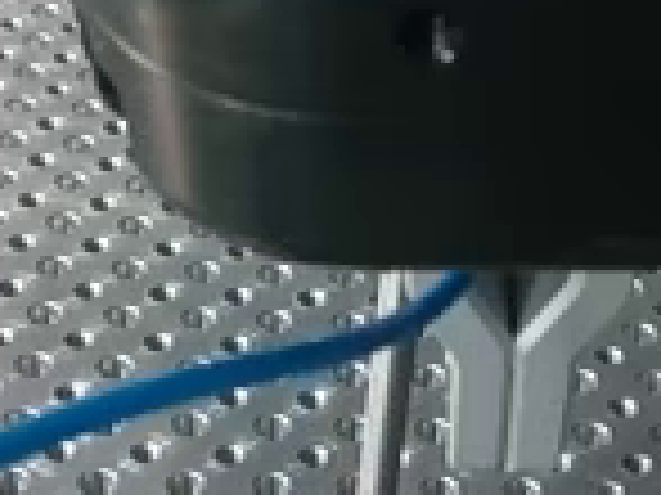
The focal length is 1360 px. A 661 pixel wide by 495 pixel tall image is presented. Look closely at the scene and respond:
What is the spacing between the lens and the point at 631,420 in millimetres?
340

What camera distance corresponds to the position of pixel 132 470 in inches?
12.54

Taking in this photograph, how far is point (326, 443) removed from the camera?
330 mm

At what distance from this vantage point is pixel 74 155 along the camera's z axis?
42.0cm

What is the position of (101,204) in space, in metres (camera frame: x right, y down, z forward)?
(-0.067, -0.012, 0.404)

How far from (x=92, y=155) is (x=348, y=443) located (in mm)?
140

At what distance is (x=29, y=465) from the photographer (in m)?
0.318

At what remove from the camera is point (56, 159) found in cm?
41.8

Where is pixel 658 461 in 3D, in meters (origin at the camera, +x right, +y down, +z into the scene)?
(0.081, 0.052, 0.330)

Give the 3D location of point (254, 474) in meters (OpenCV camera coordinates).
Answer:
(-0.018, 0.054, 0.320)

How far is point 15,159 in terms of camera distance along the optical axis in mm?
417

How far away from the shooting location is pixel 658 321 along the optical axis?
373mm

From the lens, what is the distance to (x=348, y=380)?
1.156 feet
